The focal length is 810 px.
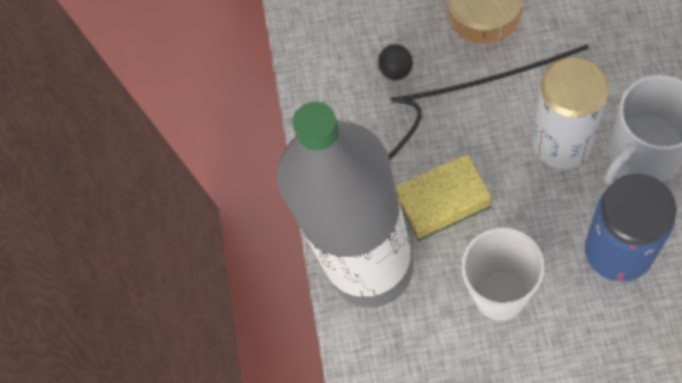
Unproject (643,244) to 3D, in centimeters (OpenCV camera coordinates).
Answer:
(27.3, 4.6, 70.5)

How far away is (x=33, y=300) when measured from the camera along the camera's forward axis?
3.005 ft

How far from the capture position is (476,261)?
2.559ft

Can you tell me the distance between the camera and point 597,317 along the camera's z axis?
791 mm

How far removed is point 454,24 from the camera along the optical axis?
0.940 meters

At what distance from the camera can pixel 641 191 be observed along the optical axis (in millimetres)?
717

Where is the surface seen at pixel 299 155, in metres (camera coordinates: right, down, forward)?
(-0.028, -0.025, 0.601)

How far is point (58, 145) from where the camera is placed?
3.575ft

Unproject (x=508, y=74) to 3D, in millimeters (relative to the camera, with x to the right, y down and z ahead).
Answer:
(190, -132, 915)

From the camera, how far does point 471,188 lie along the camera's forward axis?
2.755ft

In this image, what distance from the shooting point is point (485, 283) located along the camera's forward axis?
0.821m

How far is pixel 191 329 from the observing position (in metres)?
1.445

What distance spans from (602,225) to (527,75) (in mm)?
251

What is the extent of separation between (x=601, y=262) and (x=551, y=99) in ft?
0.550
